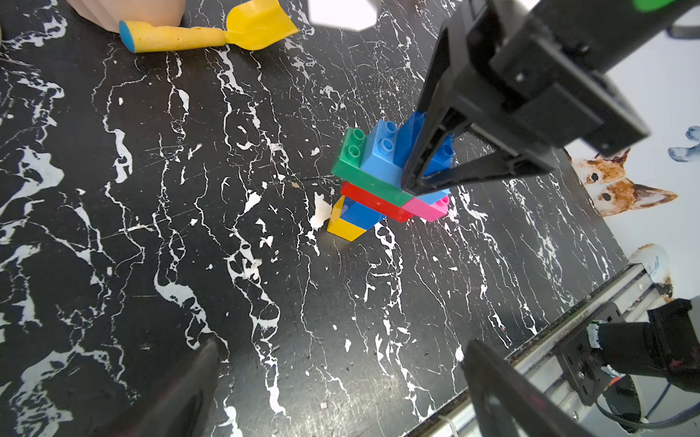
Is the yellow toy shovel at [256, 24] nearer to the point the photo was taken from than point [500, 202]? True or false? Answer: true
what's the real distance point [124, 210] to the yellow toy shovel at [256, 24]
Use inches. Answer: around 10.8 in
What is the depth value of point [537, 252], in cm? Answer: around 42.7 cm
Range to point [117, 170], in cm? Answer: around 21.5 cm
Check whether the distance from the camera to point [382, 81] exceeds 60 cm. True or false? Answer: false
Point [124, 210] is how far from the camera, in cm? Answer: around 20.8 cm
